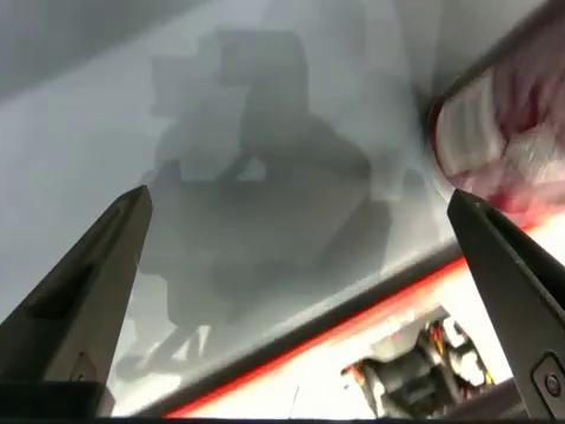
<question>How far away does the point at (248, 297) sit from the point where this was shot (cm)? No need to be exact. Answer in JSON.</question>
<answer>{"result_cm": 15}</answer>
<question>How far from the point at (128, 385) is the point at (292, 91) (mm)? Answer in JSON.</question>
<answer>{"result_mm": 138}</answer>
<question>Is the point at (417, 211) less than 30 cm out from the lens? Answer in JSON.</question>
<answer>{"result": true}</answer>
